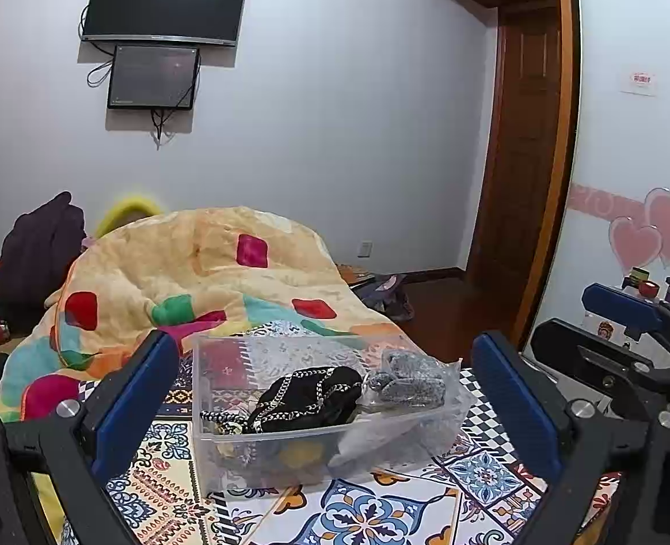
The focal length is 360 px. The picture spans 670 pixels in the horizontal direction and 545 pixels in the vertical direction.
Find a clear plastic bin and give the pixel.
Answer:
(233, 465)

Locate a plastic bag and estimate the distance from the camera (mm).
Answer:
[406, 379], 292 mm

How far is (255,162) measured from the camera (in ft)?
5.30

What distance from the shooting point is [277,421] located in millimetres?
265

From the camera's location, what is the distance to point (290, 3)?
4.432 feet

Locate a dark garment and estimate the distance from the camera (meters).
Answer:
(37,253), 0.646 meters

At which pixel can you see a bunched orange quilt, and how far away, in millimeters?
[210, 276], 783 millimeters

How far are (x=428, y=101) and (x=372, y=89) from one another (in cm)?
41.3

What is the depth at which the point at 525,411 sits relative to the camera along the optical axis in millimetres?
74

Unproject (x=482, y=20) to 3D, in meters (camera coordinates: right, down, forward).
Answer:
(1.056, -1.721, 1.853)

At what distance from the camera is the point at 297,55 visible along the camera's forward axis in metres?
1.48

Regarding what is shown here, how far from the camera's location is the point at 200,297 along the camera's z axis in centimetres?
69.1

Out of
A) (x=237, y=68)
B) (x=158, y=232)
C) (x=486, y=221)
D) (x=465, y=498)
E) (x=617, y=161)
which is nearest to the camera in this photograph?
(x=465, y=498)

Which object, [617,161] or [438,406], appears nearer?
[438,406]

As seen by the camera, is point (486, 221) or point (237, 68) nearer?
point (237, 68)

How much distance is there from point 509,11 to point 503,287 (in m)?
1.91

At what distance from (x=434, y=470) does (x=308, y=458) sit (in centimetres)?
13.3

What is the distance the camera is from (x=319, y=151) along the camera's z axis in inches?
68.51

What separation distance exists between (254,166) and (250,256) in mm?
898

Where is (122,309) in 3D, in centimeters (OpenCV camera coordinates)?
(-44.7, 8.8, 65.0)

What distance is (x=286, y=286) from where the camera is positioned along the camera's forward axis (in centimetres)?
83.8
